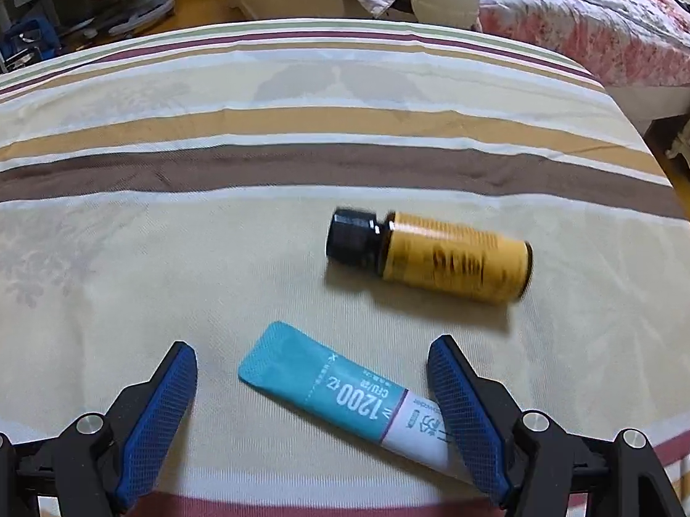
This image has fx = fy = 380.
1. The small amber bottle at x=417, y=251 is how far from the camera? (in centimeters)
12.1 centimeters
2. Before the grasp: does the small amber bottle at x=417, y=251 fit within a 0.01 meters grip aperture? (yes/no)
no
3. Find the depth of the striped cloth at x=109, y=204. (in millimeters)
160 millimeters
